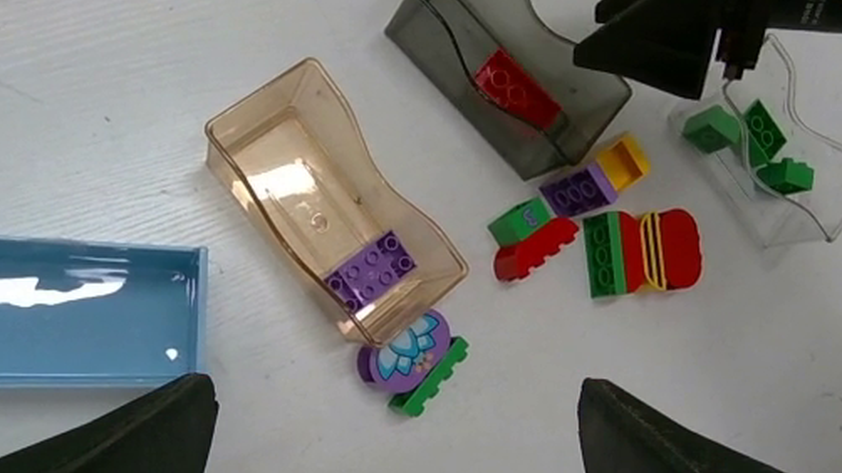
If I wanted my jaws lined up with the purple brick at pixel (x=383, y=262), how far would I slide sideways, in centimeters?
That's 1.9 cm to the left.

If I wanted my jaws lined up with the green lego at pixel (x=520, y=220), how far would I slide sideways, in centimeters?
That's 7.7 cm to the right.

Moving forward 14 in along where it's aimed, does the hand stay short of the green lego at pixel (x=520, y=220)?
nope

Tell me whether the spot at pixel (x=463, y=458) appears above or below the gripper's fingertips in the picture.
The spot at pixel (x=463, y=458) appears below the gripper's fingertips in the picture.

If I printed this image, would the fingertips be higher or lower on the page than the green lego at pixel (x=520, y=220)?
In the image, the fingertips appear lower than the green lego at pixel (x=520, y=220).

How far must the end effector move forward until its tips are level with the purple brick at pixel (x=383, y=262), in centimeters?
Still 22.5 cm.

